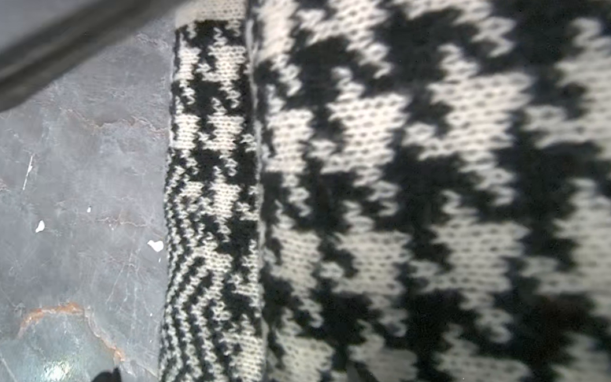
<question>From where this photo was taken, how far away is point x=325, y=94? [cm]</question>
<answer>About 10.0 centimetres.</answer>
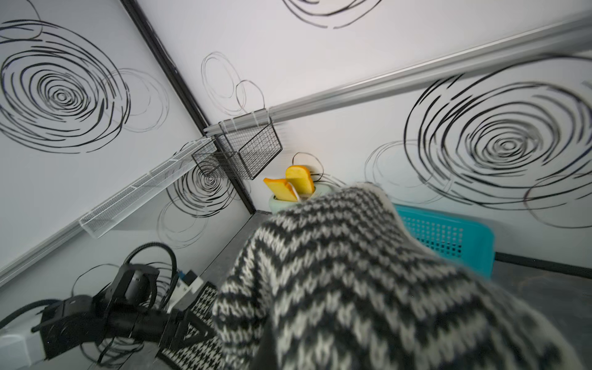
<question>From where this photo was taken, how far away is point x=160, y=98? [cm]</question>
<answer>About 75.1 centimetres.</answer>
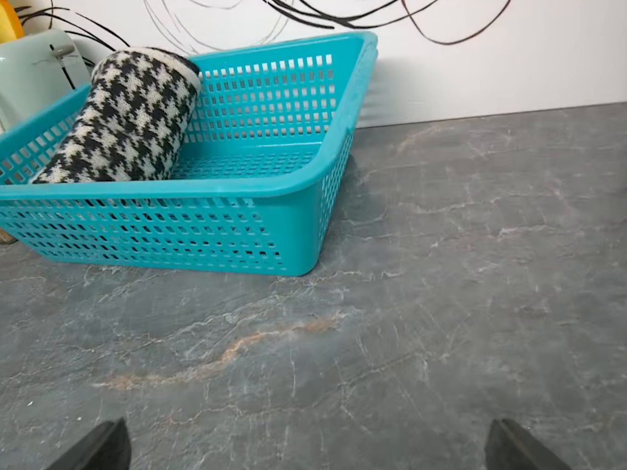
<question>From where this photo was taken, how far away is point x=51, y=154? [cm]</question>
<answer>About 42.4 centimetres.</answer>
